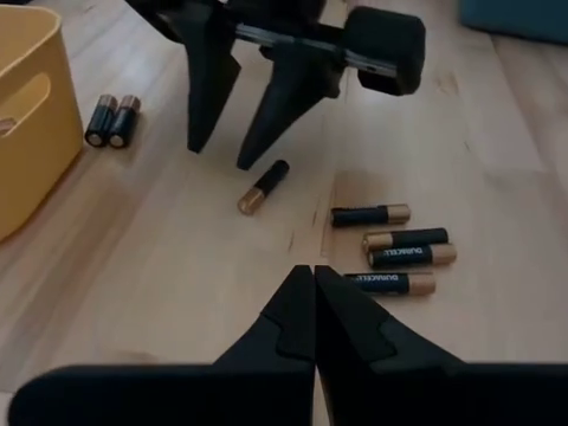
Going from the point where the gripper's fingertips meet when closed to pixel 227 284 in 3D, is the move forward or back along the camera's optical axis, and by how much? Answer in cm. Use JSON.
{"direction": "forward", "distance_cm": 7.7}

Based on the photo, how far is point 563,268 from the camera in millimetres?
197

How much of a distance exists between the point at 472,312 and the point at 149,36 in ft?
1.247

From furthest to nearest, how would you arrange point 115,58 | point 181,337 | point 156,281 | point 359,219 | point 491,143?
1. point 115,58
2. point 491,143
3. point 359,219
4. point 156,281
5. point 181,337

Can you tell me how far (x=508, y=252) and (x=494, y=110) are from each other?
144 millimetres

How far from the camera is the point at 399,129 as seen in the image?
279 millimetres

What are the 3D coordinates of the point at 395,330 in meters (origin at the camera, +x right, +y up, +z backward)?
(0.020, -0.021, -0.067)

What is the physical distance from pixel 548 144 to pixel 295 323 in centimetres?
27.7

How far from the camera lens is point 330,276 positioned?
0.095 meters

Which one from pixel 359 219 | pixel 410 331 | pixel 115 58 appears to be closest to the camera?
pixel 410 331

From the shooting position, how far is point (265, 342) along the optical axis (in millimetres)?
63

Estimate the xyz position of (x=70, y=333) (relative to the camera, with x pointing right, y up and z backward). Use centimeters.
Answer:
(-9.6, -5.4, -16.8)

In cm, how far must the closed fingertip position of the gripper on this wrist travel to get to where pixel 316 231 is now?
10.3

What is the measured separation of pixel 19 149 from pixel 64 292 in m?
0.077

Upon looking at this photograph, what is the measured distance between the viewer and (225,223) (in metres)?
0.215

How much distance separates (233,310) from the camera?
0.177 m

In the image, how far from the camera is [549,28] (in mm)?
366

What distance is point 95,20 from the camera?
414 millimetres

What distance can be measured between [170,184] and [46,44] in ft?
0.318

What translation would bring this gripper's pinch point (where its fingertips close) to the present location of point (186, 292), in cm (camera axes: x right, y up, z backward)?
(-5.5, -1.8, -7.4)

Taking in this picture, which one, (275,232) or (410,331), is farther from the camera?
(275,232)

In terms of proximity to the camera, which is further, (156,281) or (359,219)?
(359,219)

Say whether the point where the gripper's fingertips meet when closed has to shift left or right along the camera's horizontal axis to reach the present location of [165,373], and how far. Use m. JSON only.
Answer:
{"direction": "left", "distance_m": 0.018}

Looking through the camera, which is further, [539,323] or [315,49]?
[315,49]

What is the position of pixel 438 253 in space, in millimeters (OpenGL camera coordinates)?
(76, -20, -191)

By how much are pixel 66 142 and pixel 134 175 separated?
0.044 m

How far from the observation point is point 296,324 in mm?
69
